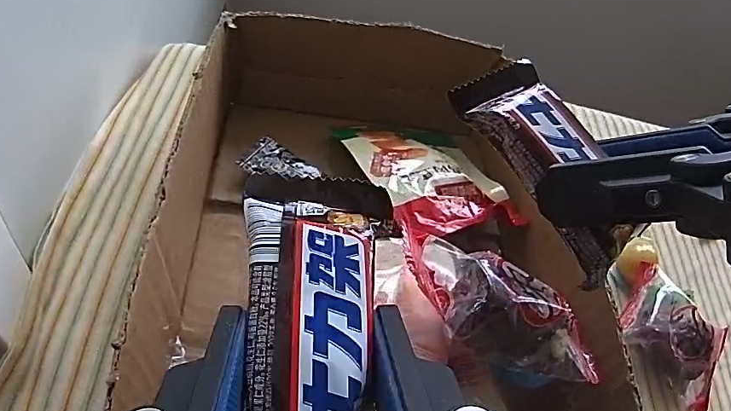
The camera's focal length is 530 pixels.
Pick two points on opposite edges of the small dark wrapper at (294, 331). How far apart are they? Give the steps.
Real span ≈ 2.7 cm
Edges: (246, 330), (372, 334)
Apparent span = √((372 - 246)² + (334 - 330)²) = 126 px
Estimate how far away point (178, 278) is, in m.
0.206
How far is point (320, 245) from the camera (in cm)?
12.3
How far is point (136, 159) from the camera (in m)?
0.271
